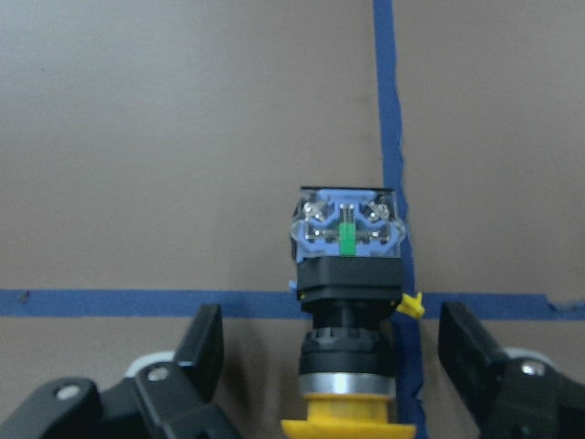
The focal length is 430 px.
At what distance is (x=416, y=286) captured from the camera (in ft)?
0.54

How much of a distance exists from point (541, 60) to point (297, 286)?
167 mm

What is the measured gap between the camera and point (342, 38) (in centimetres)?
20.7

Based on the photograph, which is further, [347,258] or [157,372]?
[347,258]

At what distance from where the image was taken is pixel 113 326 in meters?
0.16

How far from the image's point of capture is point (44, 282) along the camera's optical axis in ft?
0.53

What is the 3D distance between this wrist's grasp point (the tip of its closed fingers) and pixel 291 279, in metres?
0.02

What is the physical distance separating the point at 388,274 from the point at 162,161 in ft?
0.35

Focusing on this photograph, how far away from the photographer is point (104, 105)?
0.626 feet

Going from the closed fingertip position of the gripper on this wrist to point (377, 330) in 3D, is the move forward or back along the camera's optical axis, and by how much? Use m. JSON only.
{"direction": "back", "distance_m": 0.022}

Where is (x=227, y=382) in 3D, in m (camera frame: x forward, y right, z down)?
(0.151, -0.026, 0.058)

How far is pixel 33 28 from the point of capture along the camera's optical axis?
206 mm

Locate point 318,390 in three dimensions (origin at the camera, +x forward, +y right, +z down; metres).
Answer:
(0.125, 0.005, 0.051)

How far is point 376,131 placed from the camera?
189 millimetres

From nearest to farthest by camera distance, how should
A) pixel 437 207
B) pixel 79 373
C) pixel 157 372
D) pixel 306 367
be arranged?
1. pixel 157 372
2. pixel 306 367
3. pixel 79 373
4. pixel 437 207

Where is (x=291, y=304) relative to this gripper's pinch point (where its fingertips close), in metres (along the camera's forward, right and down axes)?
(0.002, -0.015, -0.006)

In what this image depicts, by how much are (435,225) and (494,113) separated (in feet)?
0.21

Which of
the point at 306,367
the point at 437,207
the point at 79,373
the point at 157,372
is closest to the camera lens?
the point at 157,372

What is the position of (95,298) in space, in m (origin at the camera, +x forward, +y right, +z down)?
(0.160, -0.077, 0.030)

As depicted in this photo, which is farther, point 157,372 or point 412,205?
point 412,205

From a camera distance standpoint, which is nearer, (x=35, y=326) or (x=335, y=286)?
(x=335, y=286)

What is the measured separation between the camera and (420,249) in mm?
170

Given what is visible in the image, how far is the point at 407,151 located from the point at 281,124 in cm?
5.6

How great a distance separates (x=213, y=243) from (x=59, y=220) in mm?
63

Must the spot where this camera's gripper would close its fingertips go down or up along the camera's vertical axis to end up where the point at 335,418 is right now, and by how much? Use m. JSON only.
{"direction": "down", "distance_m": 0.019}

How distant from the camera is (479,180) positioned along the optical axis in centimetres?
18.2

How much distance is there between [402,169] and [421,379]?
0.275 ft
